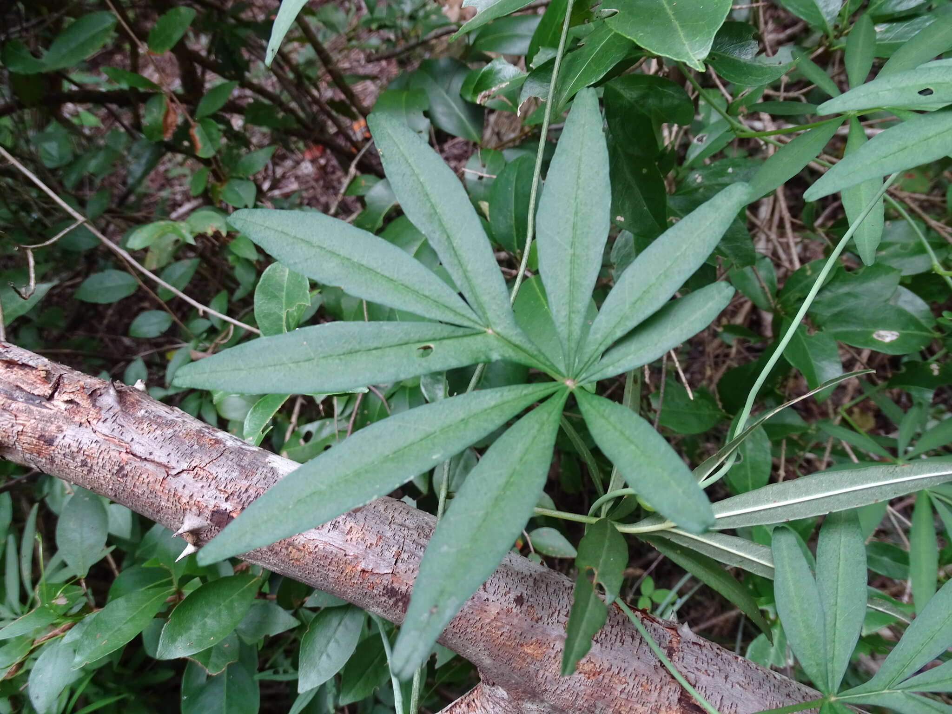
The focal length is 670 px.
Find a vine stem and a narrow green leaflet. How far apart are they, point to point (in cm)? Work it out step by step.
Vine stem: at (795, 326), depth ≈ 19.0 cm
Narrow green leaflet: at (369, 465), depth ≈ 16.4 cm
Difference in the image plane ≈ 12.1 cm
Depth difference = 19.0 - 16.4 = 2.6 cm
Distance = √(difference in the image plane² + depth difference²) = √(12.1² + 2.6²) = 12.4 cm
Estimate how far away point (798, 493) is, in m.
0.200
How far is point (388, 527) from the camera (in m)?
0.240
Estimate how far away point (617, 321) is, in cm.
17.8
